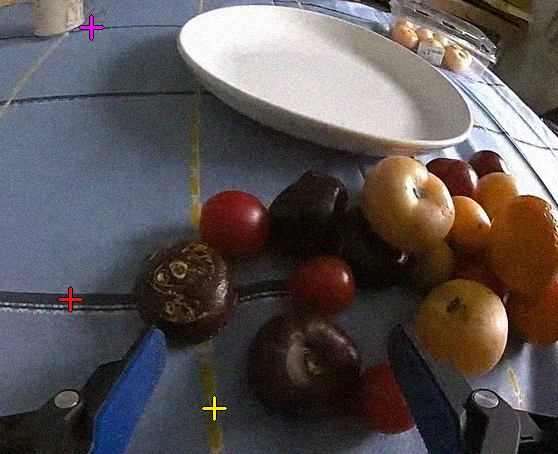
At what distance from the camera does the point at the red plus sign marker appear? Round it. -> 13 centimeters
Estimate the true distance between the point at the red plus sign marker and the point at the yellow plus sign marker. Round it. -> 8 centimeters
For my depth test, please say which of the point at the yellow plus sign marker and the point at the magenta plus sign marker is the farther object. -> the point at the magenta plus sign marker
